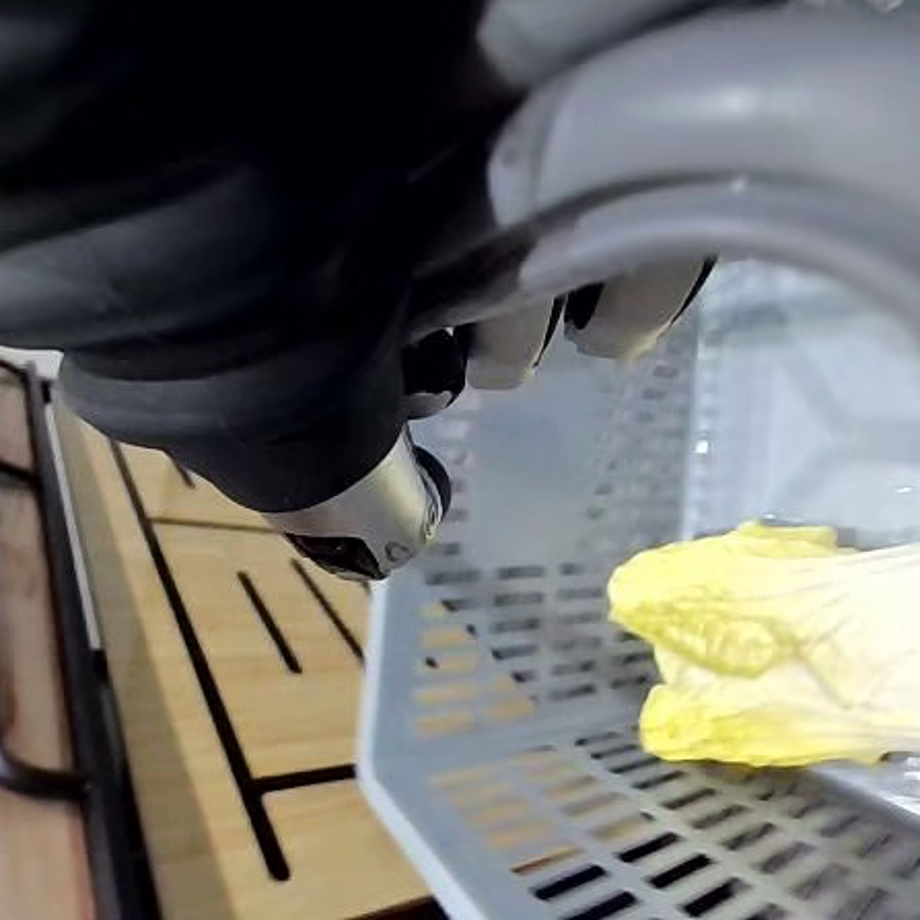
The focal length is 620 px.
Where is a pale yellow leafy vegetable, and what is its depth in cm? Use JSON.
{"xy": [741, 610], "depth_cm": 27.6}
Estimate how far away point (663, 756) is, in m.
0.29
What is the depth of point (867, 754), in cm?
23.8
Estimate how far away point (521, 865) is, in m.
0.23
